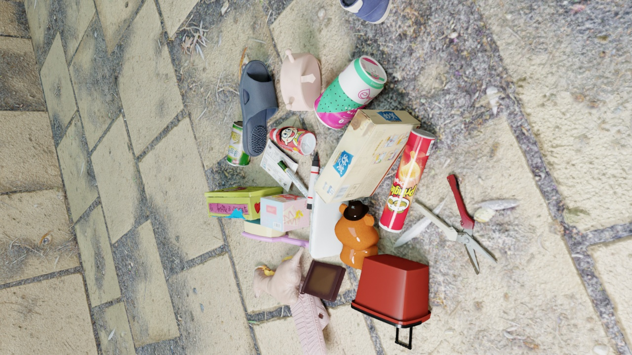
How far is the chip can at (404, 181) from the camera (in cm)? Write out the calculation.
Opposite edges: (424, 130), (387, 230)
Real span across the line of sight ≈ 22.0 cm
Span in pixels = √((424 - 387)² + (230 - 130)²) = 107 px
Focal length ≈ 450 px
Distance = focal length · real span / span in pixels = 450 · 22.0 / 107 = 92.5 cm
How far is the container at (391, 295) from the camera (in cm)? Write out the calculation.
Opposite edges: (418, 262), (395, 343)
Real span across the line of sight ≈ 17.6 cm
Span in pixels = √((418 - 395)² + (343 - 262)²) = 84 px
Distance = focal length · real span / span in pixels = 450 · 17.6 / 84 = 94.3 cm
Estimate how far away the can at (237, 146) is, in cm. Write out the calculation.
Opposite edges: (238, 121), (238, 166)
Real span across the line of sight ≈ 13.1 cm
Span in pixels = 166 - 121 = 45 px
Distance = focal length · real span / span in pixels = 450 · 13.1 / 45 = 131.0 cm
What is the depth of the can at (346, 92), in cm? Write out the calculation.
Opposite edges: (319, 121), (379, 63)
Real span across the line of sight ≈ 18.2 cm
Span in pixels = √((379 - 319)² + (121 - 63)²) = 83 px
Distance = focal length · real span / span in pixels = 450 · 18.2 / 83 = 98.7 cm
